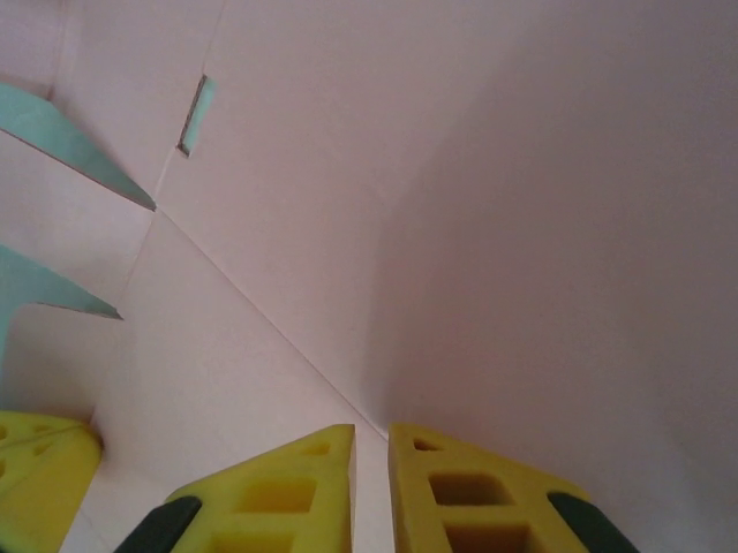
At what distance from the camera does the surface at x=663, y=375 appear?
7.3 centimeters.
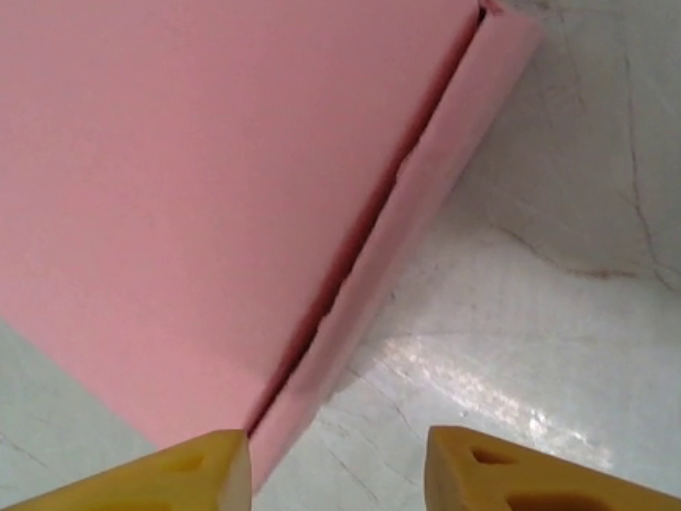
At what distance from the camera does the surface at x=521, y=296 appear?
13.2 centimeters.
